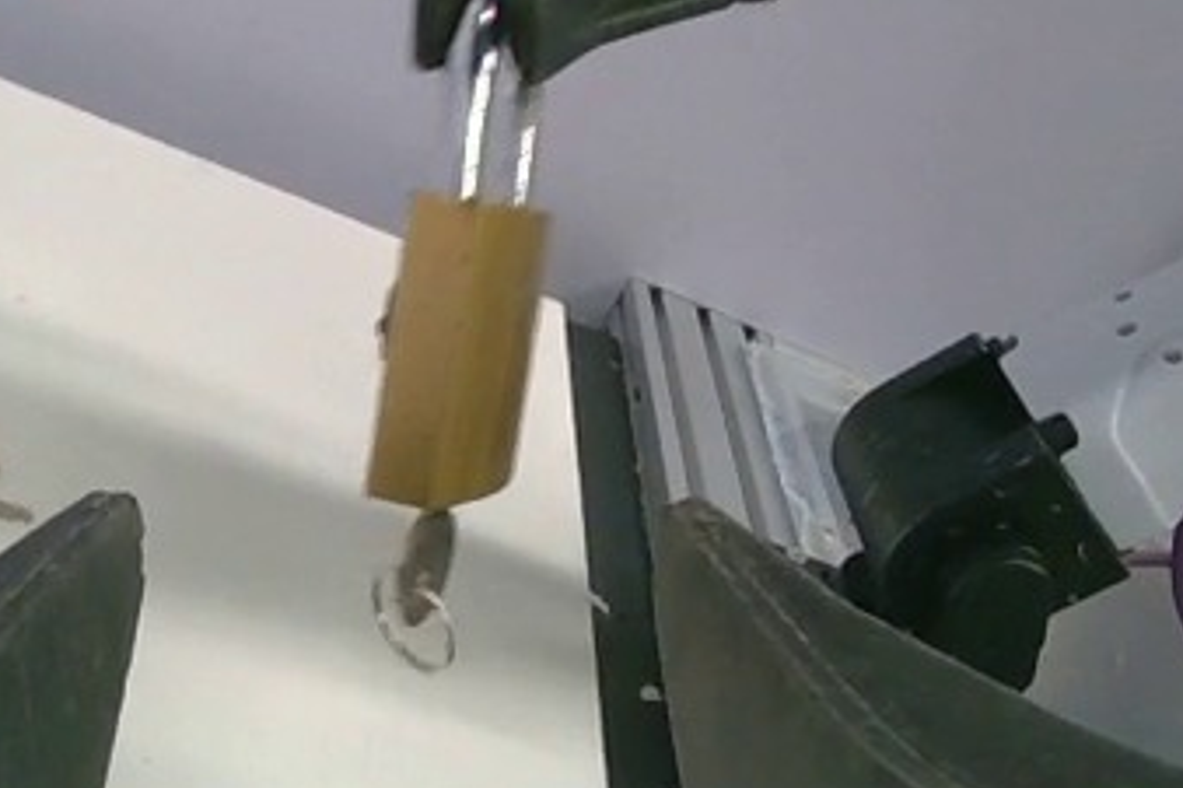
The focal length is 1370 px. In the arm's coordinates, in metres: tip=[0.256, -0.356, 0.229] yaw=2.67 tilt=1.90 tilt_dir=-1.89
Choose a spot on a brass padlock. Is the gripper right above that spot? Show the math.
Brass padlock: pixel (460, 323)
Where the gripper would land: below the image
Error right in the image ≈ 0.003 m
Error up in the image ≈ 0.025 m
Image right, in the arm's axes = (cos(yaw), sin(yaw)) = (cos(2.67), sin(2.67)) = (-0.891, 0.454)
Image up, in the arm's axes = (-sin(yaw), cos(yaw)) = (-0.454, -0.891)
Move = error right * image right + error up * image up = 0.003 * (-0.891, 0.454) + 0.025 * (-0.454, -0.891) = (-0.014, -0.021) m
Target = tip + move = (0.256, -0.356) + (-0.014, -0.021) = (0.242, -0.377) m
Distance to move = sqrt((-0.014)^2 + (-0.021)^2) = 0.025 m
Lined up (within 0.02 m)? 0.025 >= 0.02, so no
